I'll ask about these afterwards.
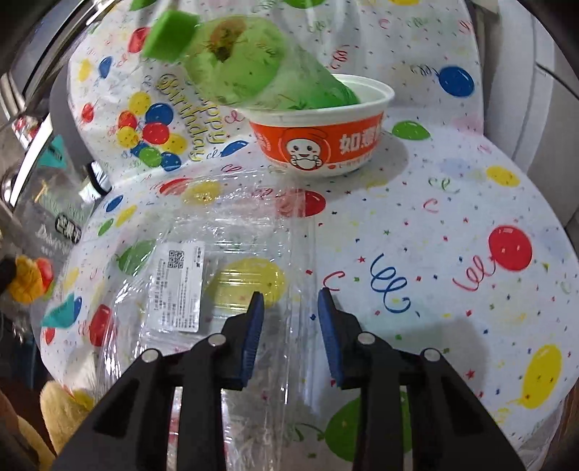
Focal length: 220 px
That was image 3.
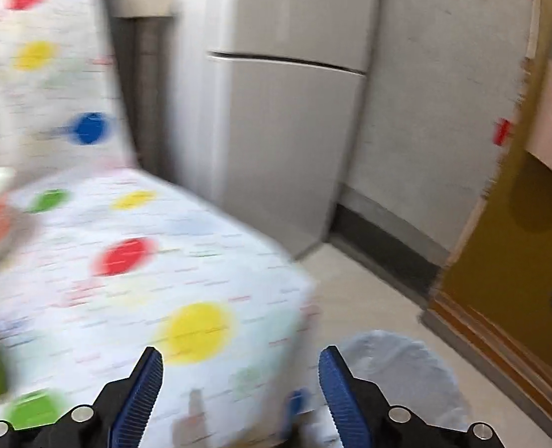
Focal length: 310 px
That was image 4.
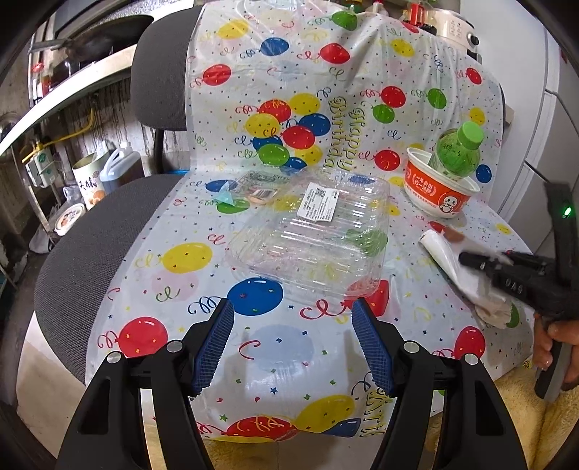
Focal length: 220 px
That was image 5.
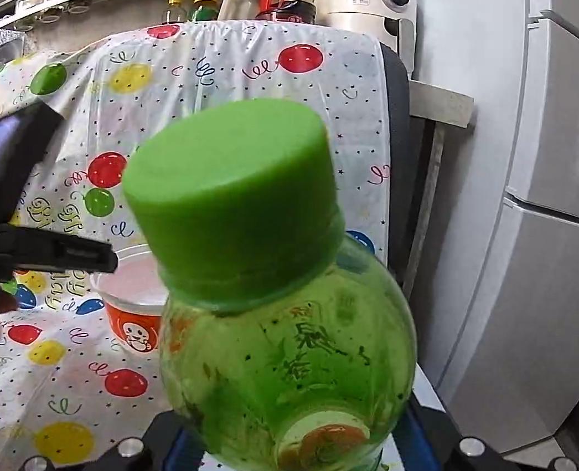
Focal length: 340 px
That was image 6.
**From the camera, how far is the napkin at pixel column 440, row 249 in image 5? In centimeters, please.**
approximately 20.4 cm

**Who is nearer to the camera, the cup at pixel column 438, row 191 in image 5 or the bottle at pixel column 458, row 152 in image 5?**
the bottle

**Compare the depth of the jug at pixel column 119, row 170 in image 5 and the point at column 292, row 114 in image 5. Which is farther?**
the jug at pixel column 119, row 170 in image 5

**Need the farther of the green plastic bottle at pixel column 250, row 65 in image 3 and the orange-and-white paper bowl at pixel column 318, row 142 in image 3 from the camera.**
the orange-and-white paper bowl

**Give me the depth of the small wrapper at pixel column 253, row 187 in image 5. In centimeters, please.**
approximately 31.2 cm

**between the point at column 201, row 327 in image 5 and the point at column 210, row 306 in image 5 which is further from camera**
the point at column 210, row 306 in image 5

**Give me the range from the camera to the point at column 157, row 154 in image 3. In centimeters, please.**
approximately 30.2 cm

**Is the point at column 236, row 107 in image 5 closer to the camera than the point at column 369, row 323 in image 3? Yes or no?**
no

